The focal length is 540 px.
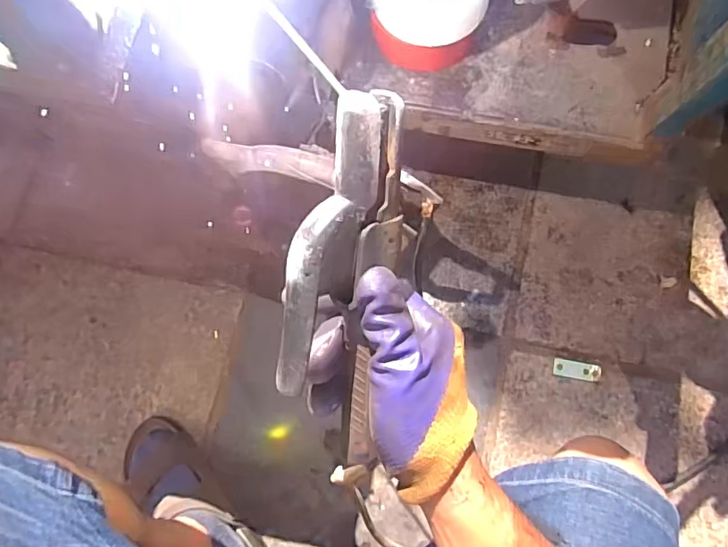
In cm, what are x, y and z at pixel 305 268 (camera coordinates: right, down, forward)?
(-2.8, -0.2, 27.5)

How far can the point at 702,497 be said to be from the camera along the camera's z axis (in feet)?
2.359

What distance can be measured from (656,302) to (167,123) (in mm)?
816

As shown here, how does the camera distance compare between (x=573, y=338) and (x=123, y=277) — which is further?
(x=123, y=277)

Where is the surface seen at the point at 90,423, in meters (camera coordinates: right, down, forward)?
(-0.405, 0.227, 0.862)

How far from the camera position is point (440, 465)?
30.6 cm

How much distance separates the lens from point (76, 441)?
0.855 m

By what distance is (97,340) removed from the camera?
0.898m

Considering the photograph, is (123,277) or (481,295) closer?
(481,295)

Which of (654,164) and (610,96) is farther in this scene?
(654,164)

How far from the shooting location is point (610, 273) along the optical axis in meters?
0.822

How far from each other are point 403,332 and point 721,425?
0.700 metres

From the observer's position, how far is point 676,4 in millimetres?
626

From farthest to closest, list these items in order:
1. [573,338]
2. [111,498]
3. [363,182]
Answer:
1. [573,338]
2. [111,498]
3. [363,182]

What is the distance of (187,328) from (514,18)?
0.646m

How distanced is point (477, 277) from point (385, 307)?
0.570 metres

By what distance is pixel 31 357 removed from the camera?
2.949ft

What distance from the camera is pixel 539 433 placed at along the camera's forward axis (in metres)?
0.769

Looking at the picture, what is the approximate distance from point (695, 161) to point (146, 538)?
92.0 cm

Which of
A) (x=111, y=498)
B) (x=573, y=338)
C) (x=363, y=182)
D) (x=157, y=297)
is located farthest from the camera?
(x=157, y=297)

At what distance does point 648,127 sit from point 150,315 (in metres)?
0.761

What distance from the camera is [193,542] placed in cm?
65.2

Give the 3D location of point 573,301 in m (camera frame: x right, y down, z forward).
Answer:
(0.334, 0.045, 0.819)
